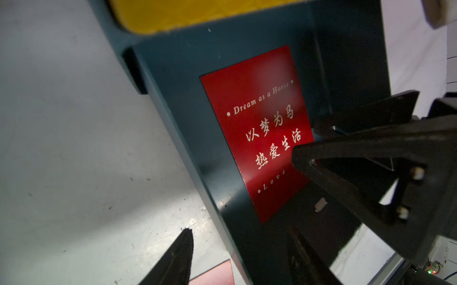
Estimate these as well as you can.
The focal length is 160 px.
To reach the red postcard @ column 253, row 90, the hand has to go right.
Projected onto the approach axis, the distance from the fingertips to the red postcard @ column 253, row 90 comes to 86 millimetres.
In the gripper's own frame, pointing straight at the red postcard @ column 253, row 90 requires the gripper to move up.
